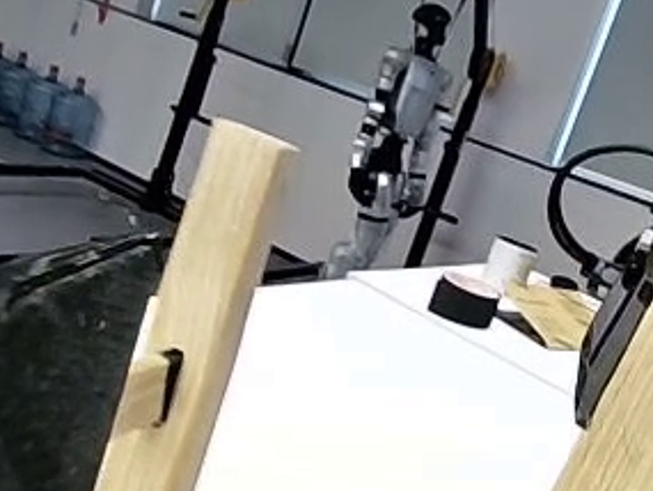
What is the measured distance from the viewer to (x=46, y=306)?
76 mm

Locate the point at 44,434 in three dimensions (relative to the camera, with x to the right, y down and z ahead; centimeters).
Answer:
(-2.8, 1.9, 7.8)

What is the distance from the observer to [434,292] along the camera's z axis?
2.986 ft

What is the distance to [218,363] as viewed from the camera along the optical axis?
0.244m

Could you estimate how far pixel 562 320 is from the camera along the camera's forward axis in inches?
38.64

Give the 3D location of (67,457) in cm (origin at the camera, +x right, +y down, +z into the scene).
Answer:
(-2.8, 2.3, 8.3)

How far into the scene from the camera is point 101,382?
3.53 inches

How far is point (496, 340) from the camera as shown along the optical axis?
878 millimetres

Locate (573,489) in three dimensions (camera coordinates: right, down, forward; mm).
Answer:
(83, 81, 229)

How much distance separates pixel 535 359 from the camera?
85.5 cm

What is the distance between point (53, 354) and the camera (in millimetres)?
78

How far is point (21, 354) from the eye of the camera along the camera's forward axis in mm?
72
